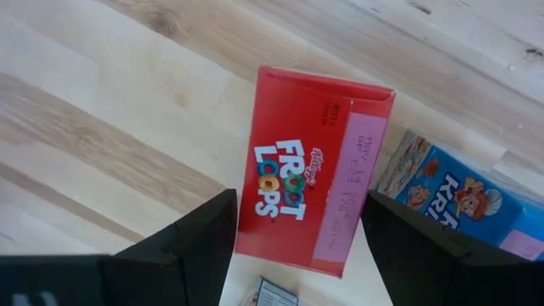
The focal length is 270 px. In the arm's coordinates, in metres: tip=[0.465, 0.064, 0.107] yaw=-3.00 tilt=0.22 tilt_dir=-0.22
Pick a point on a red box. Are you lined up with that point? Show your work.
Red box: pixel (310, 170)
Where the gripper would land: (302, 202)
Offset right in the image ≈ 0.004 m
Offset up in the image ≈ 0.018 m
Image right, in the arm's axes = (cos(yaw), sin(yaw)) = (cos(-3.00), sin(-3.00)) = (-0.990, -0.141)
Image up, in the arm's axes = (-sin(yaw), cos(yaw)) = (0.141, -0.990)
Move = offset right × image right + offset up × image up = 0.004 × (-0.990, -0.141) + 0.018 × (0.141, -0.990) = (-0.001, -0.018) m
Goal = tip + move = (0.465, 0.064) + (-0.001, -0.018) = (0.464, 0.046) m
Distance to move = √((-0.001)² + (-0.018)²) = 0.018 m
Lined up (within 0.02 m)? 0.018 < 0.02, so yes
